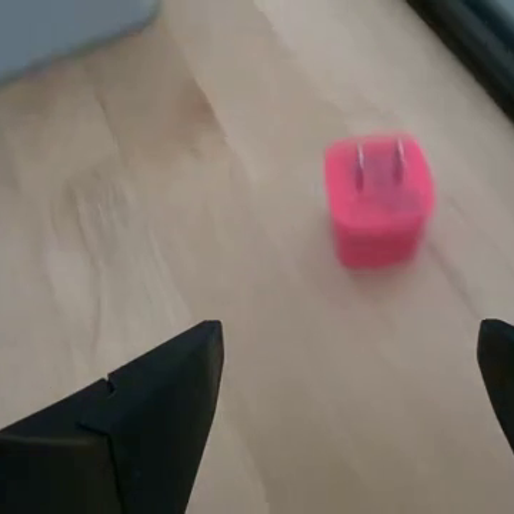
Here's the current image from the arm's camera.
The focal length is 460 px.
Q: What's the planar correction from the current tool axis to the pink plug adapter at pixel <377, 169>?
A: Right: 0.6 inches, up: 1.2 inches
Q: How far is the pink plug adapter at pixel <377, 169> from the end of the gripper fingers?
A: Roughly 2.7 inches
